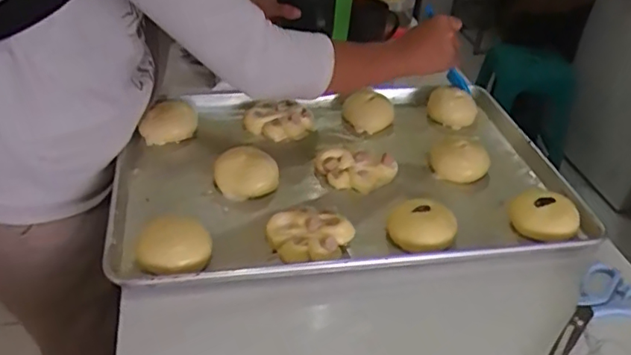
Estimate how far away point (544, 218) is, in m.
0.699
